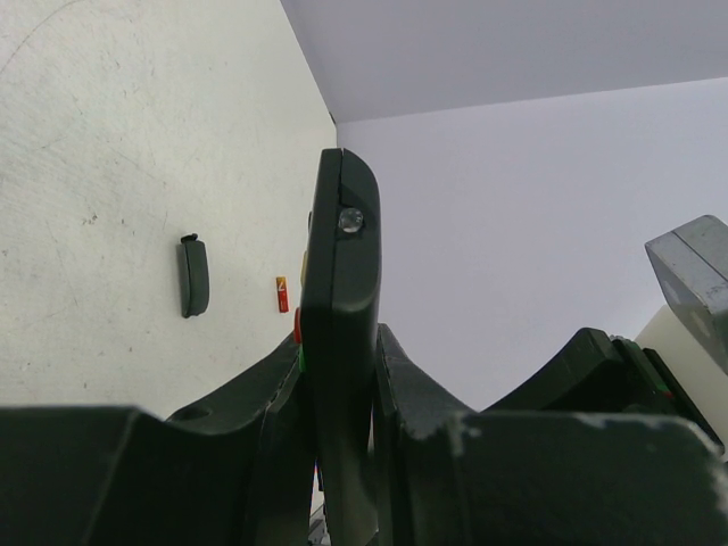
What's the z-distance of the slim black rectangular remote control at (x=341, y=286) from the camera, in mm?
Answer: 79 millimetres from the camera.
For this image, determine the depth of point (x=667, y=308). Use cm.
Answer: Around 18.3 centimetres.
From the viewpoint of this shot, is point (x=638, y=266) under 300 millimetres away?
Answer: No
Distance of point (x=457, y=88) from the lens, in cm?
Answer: Maybe 88.4 centimetres.
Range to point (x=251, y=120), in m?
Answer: Approximately 0.494 metres.
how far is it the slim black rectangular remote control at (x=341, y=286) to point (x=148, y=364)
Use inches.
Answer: 10.1 inches or so.
